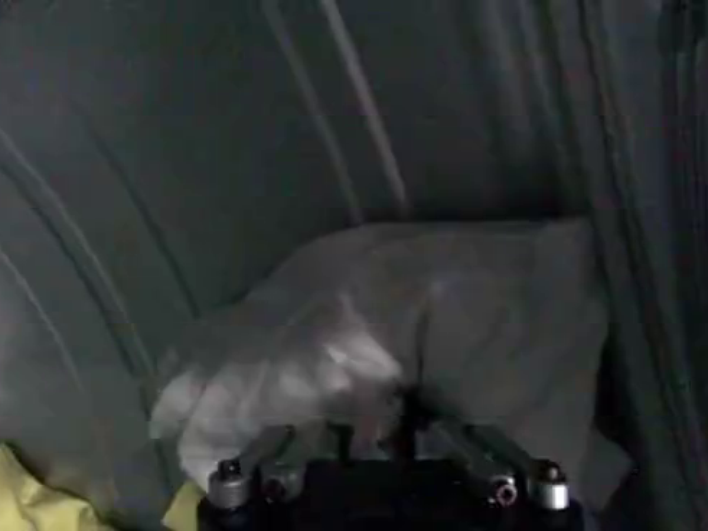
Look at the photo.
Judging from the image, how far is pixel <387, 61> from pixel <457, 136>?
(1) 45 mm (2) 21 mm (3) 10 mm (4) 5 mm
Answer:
1
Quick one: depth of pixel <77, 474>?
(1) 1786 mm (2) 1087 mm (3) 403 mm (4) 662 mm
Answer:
3
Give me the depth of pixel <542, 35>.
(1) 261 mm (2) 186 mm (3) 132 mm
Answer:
2
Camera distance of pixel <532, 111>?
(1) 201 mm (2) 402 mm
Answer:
1
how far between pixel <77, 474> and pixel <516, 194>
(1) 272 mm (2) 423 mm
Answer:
2
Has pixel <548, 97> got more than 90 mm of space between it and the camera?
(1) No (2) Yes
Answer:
2
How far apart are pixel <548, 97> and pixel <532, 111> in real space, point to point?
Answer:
8 mm
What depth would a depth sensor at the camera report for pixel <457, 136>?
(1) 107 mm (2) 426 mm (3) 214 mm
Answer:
3
